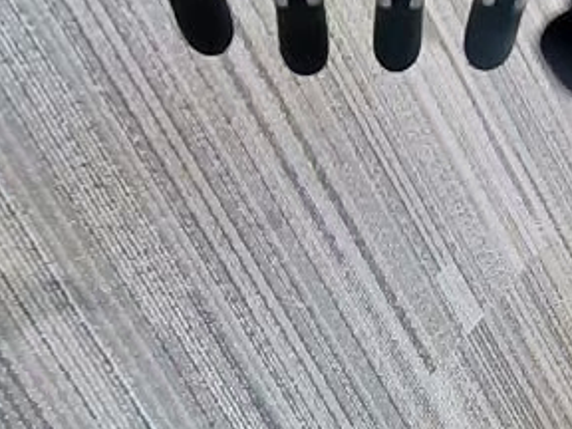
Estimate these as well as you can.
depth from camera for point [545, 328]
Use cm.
65.4 cm
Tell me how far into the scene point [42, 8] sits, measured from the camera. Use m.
0.415 m
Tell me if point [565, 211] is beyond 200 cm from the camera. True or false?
False
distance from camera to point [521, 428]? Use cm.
58.0 cm
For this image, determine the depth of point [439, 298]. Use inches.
22.3 in
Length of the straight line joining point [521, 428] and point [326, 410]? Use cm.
24.8 cm
